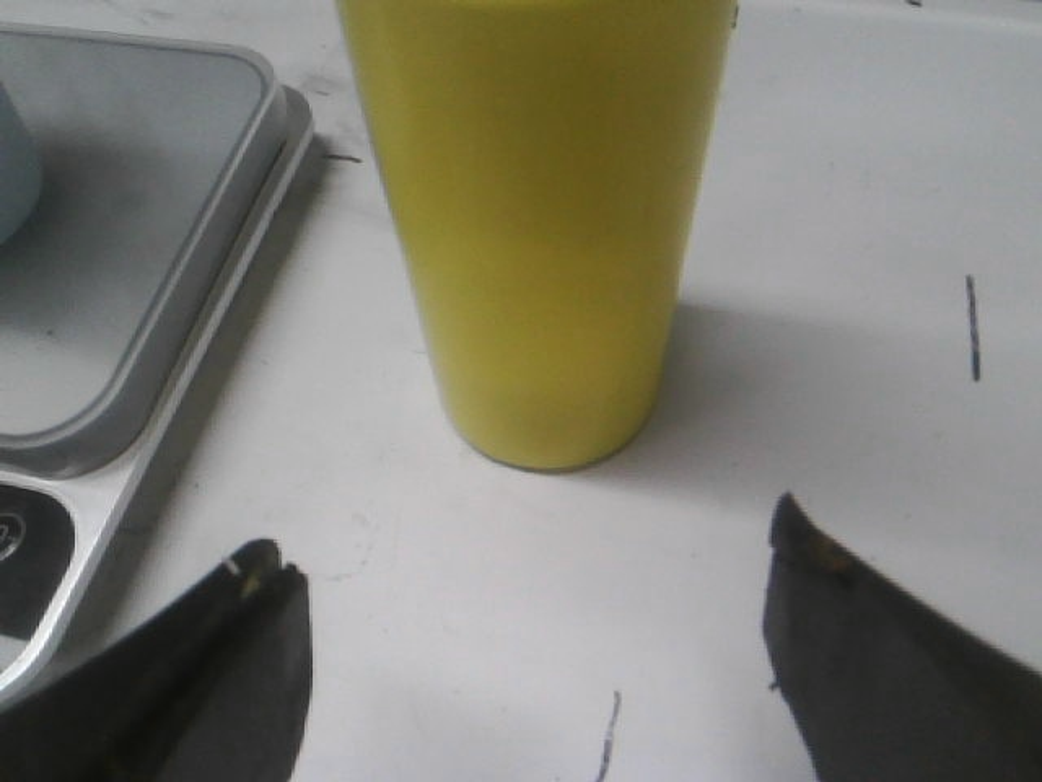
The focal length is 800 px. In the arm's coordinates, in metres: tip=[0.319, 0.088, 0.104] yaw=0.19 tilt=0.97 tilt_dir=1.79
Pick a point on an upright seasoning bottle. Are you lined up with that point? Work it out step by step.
Upright seasoning bottle: pixel (544, 228)
Going straight down, the gripper lands at: (554, 716)
Offset right in the image ≈ 0.003 m
Offset up in the image ≈ 0.057 m
Image right, in the arm's axes = (cos(yaw), sin(yaw)) = (cos(0.19), sin(0.19)) = (0.982, 0.189)
Image up, in the arm's axes = (-sin(yaw), cos(yaw)) = (-0.189, 0.982)
Move = offset right × image right + offset up × image up = 0.003 × (0.982, 0.189) + 0.057 × (-0.189, 0.982) = (-0.008, 0.057) m
Goal = tip + move = (0.319, 0.088) + (-0.008, 0.057) = (0.311, 0.145) m
Distance to move = √((-0.008)² + 0.057²) = 0.058 m
Lined up (within 0.02 m)? 0.058 ≥ 0.02, so no
